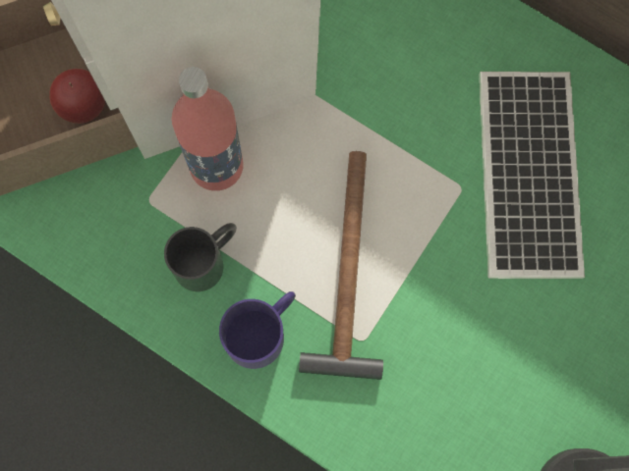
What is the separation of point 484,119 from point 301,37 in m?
0.33

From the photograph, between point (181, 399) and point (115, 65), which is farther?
point (181, 399)

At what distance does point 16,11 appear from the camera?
1220mm

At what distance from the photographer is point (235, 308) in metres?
1.17

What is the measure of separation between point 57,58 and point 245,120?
0.28 m

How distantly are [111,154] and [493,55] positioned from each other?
0.57 metres

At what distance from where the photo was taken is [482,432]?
1201mm

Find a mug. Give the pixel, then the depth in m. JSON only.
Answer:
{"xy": [197, 256], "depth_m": 1.243}

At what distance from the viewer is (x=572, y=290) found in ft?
4.09

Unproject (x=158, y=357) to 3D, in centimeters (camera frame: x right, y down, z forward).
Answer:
(-32.2, 25.3, 188.1)

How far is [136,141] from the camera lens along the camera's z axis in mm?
1208

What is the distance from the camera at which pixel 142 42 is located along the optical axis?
96.0cm

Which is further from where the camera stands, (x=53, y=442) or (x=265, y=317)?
(x=53, y=442)

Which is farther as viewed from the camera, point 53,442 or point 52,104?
point 53,442

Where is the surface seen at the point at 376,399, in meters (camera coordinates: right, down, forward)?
(0.083, 0.219, 1.208)

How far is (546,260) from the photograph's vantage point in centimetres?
123.9

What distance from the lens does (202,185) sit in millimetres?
1259

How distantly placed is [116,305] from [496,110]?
1.954 ft
